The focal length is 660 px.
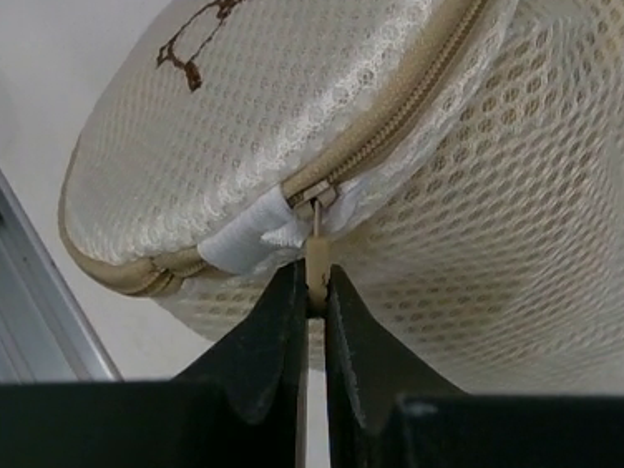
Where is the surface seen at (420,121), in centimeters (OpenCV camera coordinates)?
(2.0, -2.1, 12.1)

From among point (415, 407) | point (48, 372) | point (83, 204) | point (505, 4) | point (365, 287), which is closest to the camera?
point (415, 407)

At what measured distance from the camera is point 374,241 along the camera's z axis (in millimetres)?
136

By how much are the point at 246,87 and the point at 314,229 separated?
0.038 m

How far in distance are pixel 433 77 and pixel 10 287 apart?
1.022ft

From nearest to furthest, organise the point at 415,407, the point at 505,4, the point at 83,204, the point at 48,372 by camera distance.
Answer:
the point at 415,407 → the point at 505,4 → the point at 83,204 → the point at 48,372

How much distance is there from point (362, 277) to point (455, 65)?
5.1 centimetres

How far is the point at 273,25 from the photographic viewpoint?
14.7 centimetres

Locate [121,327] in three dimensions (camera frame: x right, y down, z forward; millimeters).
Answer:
(-94, 46, 329)

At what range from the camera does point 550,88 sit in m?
0.136

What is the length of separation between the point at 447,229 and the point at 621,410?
0.355 feet

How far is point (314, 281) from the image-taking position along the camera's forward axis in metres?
0.127

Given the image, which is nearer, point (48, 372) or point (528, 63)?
point (528, 63)

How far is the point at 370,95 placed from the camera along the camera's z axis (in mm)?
118

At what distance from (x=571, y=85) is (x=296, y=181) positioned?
6.7 centimetres

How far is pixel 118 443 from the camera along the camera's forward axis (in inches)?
1.30

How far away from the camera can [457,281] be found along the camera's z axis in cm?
15.4

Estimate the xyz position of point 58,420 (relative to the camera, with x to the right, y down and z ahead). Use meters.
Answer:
(-0.013, 0.009, 0.034)

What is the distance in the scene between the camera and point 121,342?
1.073ft

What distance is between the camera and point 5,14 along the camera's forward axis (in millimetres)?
406

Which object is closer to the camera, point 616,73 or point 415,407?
point 415,407

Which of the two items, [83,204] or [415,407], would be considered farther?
[83,204]

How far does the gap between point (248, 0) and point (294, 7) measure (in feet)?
0.073
